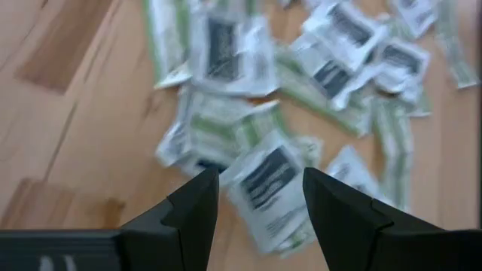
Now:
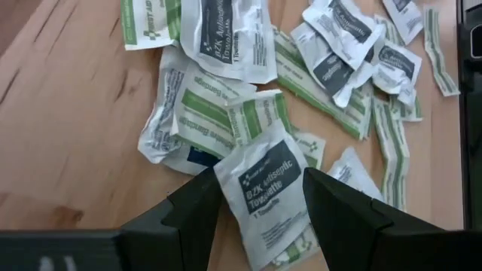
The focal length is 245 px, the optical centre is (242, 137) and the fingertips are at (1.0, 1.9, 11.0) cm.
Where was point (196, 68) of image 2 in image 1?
[204, 92]
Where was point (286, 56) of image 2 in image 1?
[287, 66]
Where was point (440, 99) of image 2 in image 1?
[452, 92]
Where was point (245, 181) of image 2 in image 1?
[248, 183]
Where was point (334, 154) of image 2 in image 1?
[331, 153]
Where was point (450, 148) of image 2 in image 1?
[464, 140]
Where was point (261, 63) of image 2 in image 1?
[261, 78]
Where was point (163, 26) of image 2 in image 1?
[182, 62]
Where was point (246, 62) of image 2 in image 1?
[248, 79]
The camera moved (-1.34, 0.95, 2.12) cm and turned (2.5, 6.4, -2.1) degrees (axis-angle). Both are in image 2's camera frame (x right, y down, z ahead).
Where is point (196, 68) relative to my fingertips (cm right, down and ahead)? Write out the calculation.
Match in image 1: (204, 92)
Lens distortion: small
Without the rotation = (204, 92) rotated by (-2.5, -6.4, 2.1) degrees = (177, 100)
Disparity in y = 100 - 68 = 32 px
Pixels from centre = 100 - 137 = -37 px
Depth = (focal length × move down - pixels from centre × move ahead) / disparity = (245 × 0.95 - (-37) × 2.12) / 32 = (232.75 - (-78.44)) / 32 = 311.19 / 32 = 9.7 cm
Right of the camera = (x - centre x) × depth / focal length = (196 - 242) × 9.7 / 245 = -1.8 cm
Down from the camera = (y - centre y) × depth / focal length = (68 - 137) × 9.7 / 245 = -2.7 cm
From the fingertips = (right, down, depth) - fingertips = (-1.8, -2.7, 9.7) - (1.0, 1.9, 11.0) = (-2.8, -4.6, -1.3) cm
If I closed now, would that point be between the fingertips? no
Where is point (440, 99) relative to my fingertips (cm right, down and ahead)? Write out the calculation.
Match in image 1: (452, 92)
Lens distortion: small
Without the rotation = (452, 92) rotated by (-2.5, -6.4, 2.1) degrees = (409, 113)
Disparity in x = 409 - 440 = -31 px
Pixels from centre = 409 - 242 = 167 px
Depth = (focal length × move right - pixels from centre × move ahead) / disparity = (245 × (-1.34) - 167 × 2.12) / (-31) = (-328.3 - 354.04) / (-31) = -682.34 / (-31) = 22.0 cm
Right of the camera ≈ 18.1 cm
Down from the camera ≈ -3.5 cm
From the fingertips = (right, down, depth) - fingertips = (18.1, -3.5, 22.0) - (1.0, 1.9, 11.0) = (17.1, -5.4, 11.0) cm
If I closed now, would that point be between the fingertips? no
